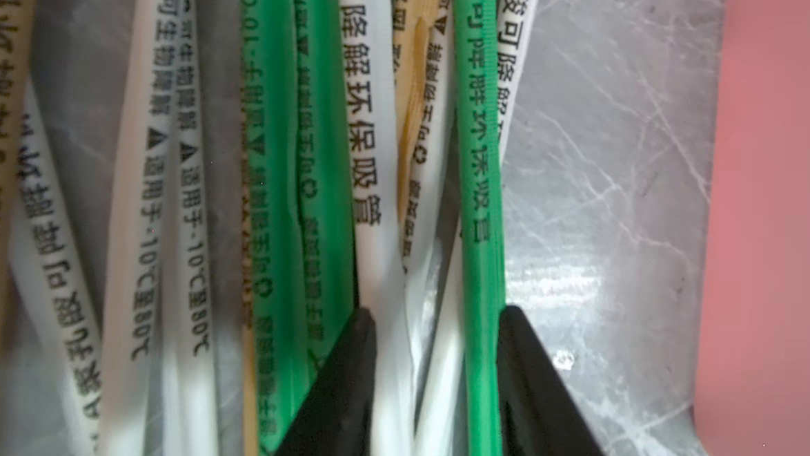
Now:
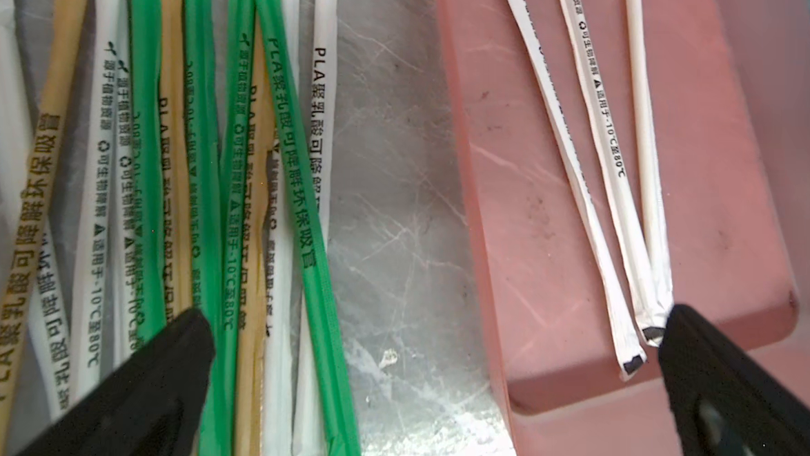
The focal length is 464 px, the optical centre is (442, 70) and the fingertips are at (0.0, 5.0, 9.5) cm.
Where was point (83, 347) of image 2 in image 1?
[123, 327]
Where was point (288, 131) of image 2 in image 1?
[477, 1]
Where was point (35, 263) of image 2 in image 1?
[10, 170]
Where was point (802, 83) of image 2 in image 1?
out of view
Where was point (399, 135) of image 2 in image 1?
[632, 34]
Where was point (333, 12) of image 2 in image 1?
out of view
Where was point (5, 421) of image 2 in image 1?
out of view
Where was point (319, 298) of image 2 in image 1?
[487, 282]
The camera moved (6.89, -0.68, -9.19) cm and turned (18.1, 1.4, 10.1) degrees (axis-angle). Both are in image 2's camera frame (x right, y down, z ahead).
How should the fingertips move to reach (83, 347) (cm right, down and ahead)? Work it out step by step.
Same point in image 1: (123, 327)
Lens distortion: small
Without the rotation = (123, 327) rotated by (-18.1, -1.4, -10.1) degrees = (84, 659)
Disparity in y = 659 − 347 = 312 px
Pixels from centre = 659 − 70 = 589 px
Depth = (focal length × move down − pixels from centre × move ahead) / disparity = (464 × (-0.68) − 589 × (-9.19)) / 312 = (-315.52 − (-5412.91)) / 312 = 5097.39 / 312 = 16.3 cm
Right of the camera ≈ -12.7 cm
Down from the camera ≈ 9.1 cm
Offset = (right, down, depth) − fingertips = (-12.7, 9.1, 16.3) − (0.0, 5.0, 9.5) = (-12.7, 4.1, 6.8) cm
Between the fingers? no
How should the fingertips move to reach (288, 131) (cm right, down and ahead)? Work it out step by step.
Same point in image 1: (477, 1)
Lens distortion: small
Without the rotation = (477, 1) rotated by (-18.1, -1.4, -10.1) degrees = (466, 144)
Disparity in x = 466 − 288 = 178 px
Pixels from centre = 466 − 442 = 24 px
Depth = (focal length × move right − pixels from centre × move ahead) / disparity = (464 × 6.89 − 24 × (-9.19)) / 178 = (3196.96 − (-220.56)) / 178 = 3417.52 / 178 = 19.2 cm
Right of the camera = (x − centre x) × depth / focal length = (288 − 442) × 19.2 / 464 = -6.4 cm
Down from the camera = (y − centre y) × depth / focal length = (131 − 70) × 19.2 / 464 = 2.5 cm
Offset = (right, down, depth) − fingertips = (-6.4, 2.5, 19.2) − (0.0, 5.0, 9.5) = (-6.4, -2.5, 9.7) cm
Between the fingers? no
